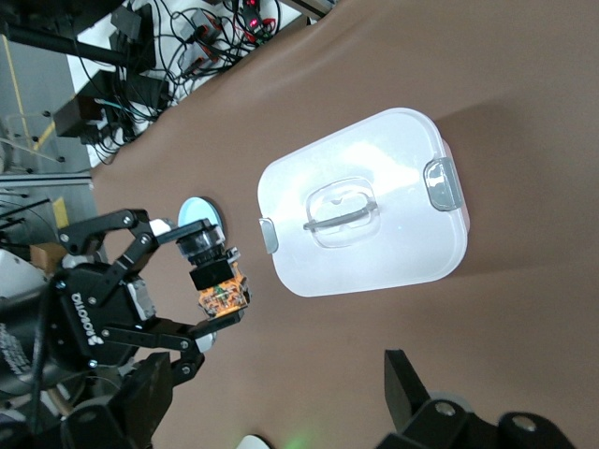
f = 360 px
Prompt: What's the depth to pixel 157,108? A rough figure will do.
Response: 1047 millimetres

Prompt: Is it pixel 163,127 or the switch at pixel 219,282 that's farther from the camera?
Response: Pixel 163,127

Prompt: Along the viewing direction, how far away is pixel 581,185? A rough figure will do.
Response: 487 millimetres

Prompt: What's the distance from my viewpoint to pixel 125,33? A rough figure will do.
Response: 1050 millimetres

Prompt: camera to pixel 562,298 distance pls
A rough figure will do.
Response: 518 millimetres

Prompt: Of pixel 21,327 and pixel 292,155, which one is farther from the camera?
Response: Pixel 292,155

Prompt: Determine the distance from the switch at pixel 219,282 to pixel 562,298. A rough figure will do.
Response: 507 millimetres

